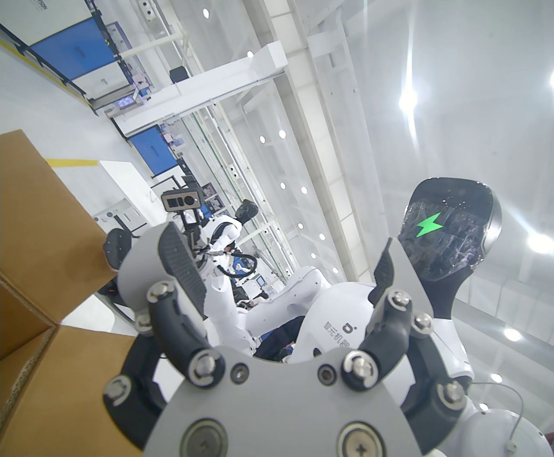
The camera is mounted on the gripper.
What is the distance between the camera and the spot at (336, 287)? In mm, please. Number only.
512
Estimate how far from the lens the spot at (159, 207) is. In mm, please. Number only.
1889
checking depth order, the spot at (70, 144) or the spot at (149, 366) nearer the camera?
spot at (149, 366)
Distance between the spot at (179, 195) and the spot at (149, 366) please
In mm, please. Number only.
340
